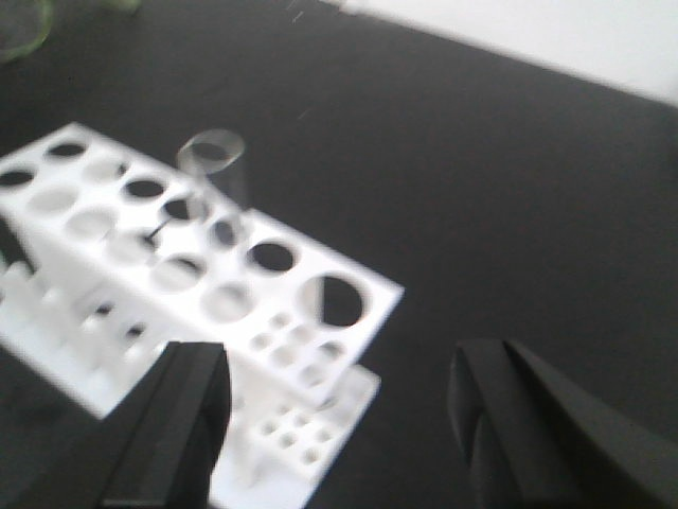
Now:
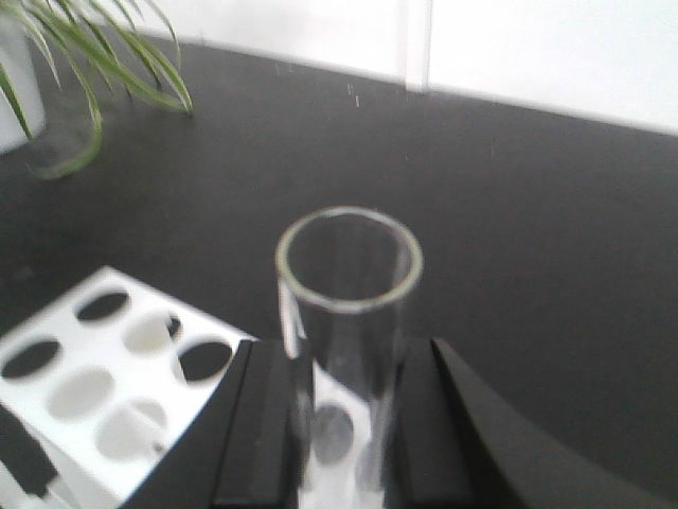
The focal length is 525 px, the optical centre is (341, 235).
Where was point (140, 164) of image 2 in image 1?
[87, 55]
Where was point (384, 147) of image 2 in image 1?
[315, 61]
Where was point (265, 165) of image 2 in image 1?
[205, 67]
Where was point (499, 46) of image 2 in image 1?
out of view
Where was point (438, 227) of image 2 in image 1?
[350, 130]
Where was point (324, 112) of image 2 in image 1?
[265, 24]
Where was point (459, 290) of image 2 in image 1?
[358, 178]
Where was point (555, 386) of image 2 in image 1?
[415, 246]
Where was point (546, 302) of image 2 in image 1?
[422, 191]
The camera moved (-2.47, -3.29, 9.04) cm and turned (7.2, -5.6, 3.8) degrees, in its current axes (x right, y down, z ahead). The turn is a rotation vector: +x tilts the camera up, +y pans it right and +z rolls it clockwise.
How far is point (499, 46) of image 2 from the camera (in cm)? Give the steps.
Match in image 1: out of view, so can't triangulate
Depth by eye ≈ 61.1 cm
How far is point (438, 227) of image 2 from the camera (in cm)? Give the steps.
Match in image 1: (350, 130)
Lens distortion: small
Without the rotation = (350, 130) rotated by (-7.2, 5.6, -3.8) degrees = (396, 195)
Shift in x = 396 − 438 = -42 px
Pixels from centre = 396 − 341 = 55 px
Depth = (focal length × move right − pixels from centre × move ahead) / shift = (525 × (-2.47) − 55 × 9.04) / (-42) = (-1296.75 − 497.2) / (-42) = -1793.95 / (-42) = 42.7 cm
